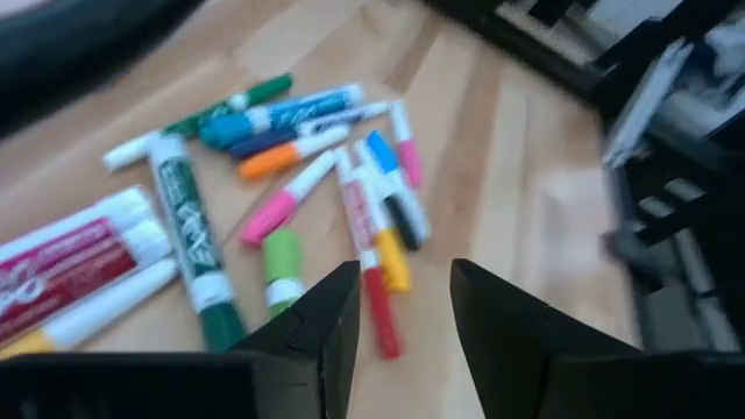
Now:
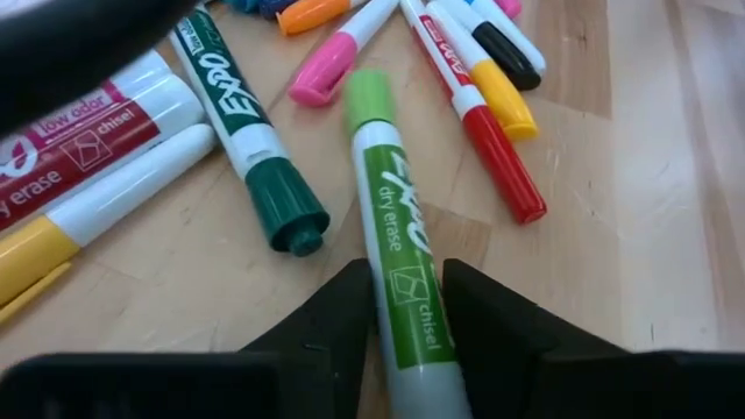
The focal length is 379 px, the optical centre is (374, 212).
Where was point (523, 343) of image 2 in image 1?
on the gripper
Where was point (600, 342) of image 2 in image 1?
on the gripper
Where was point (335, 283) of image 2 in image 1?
on the gripper
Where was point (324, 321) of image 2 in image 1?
on the gripper
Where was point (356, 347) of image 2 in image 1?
on the gripper
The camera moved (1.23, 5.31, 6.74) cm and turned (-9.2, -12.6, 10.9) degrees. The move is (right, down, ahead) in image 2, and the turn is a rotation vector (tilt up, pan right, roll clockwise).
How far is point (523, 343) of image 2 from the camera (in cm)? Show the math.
Same point in image 1: it moves with the camera, so can't triangulate
Estimated depth ≈ 6.2 cm
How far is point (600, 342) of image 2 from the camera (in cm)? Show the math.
Same point in image 1: it moves with the camera, so can't triangulate
Estimated depth ≈ 6.2 cm
